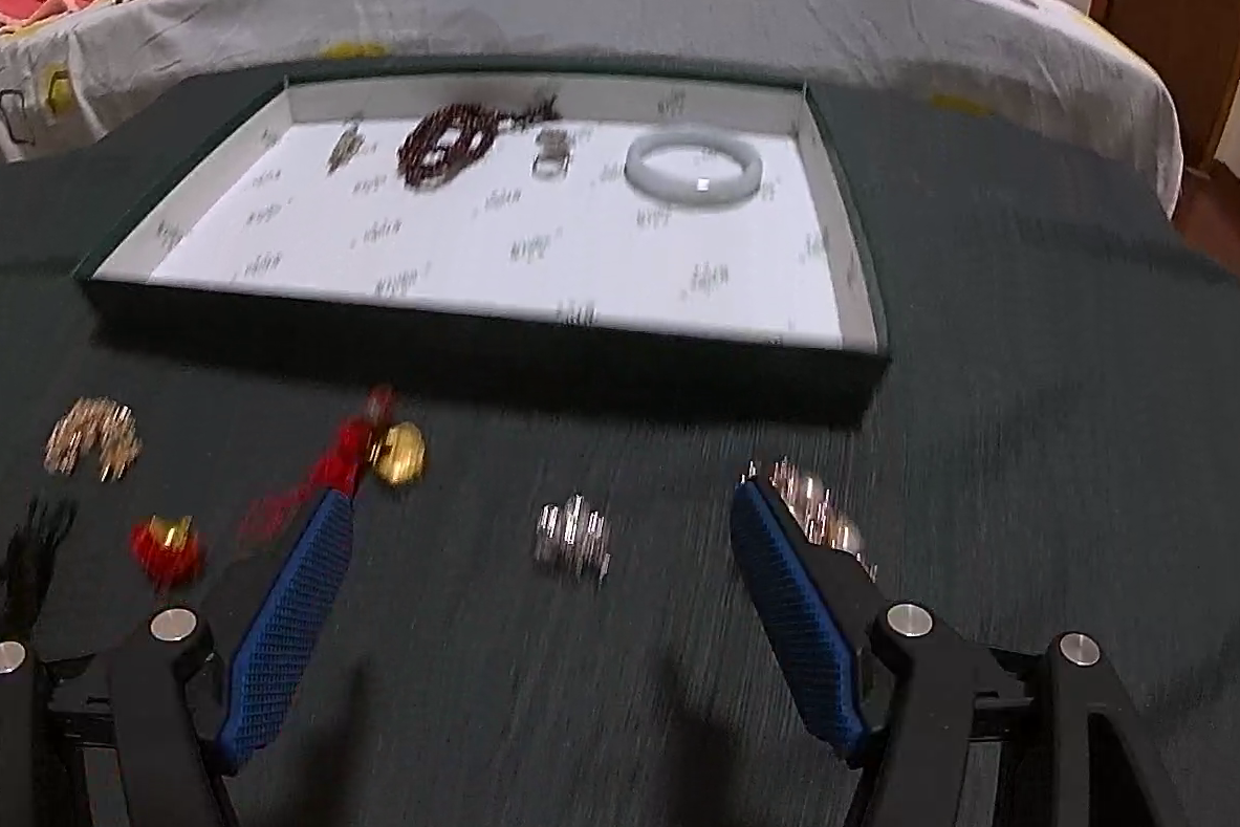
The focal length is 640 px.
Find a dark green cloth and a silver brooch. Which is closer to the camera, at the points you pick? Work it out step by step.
Dark green cloth: at (519, 779), depth ≈ 12.5 cm
Silver brooch: at (571, 542), depth ≈ 16.4 cm
Comparison: 12.5 < 16.4
Closer: dark green cloth
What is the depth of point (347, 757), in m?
0.129
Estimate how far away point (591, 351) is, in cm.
19.2
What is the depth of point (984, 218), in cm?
26.8
